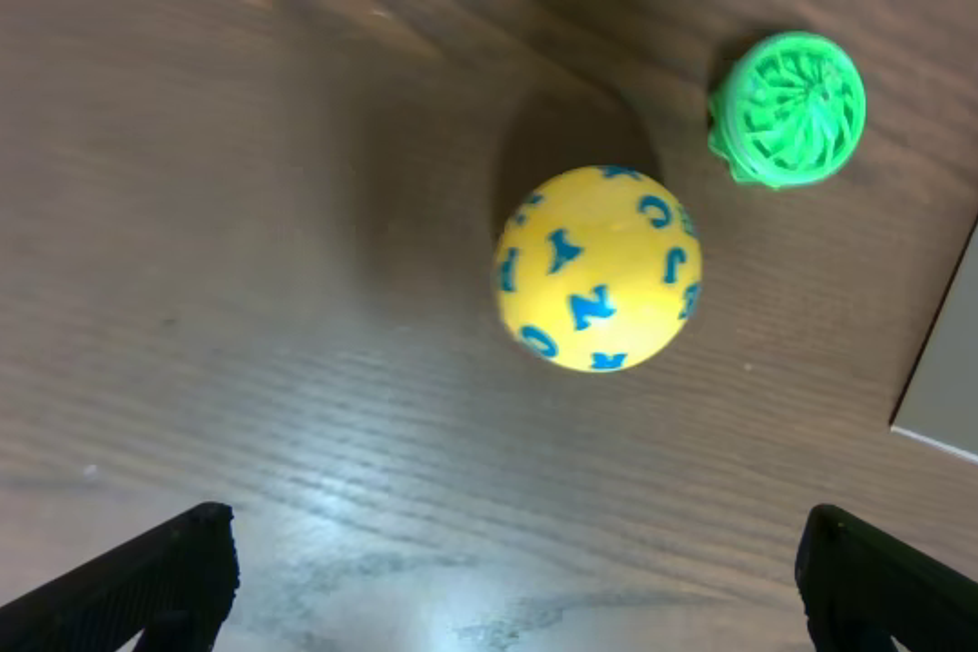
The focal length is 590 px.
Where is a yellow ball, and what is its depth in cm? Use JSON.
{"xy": [599, 253], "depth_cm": 16.5}
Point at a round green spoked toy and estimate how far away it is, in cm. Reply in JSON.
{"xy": [788, 102], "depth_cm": 20.7}
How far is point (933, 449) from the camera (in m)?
0.26
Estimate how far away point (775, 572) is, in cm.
25.2
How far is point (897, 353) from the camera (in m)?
0.25
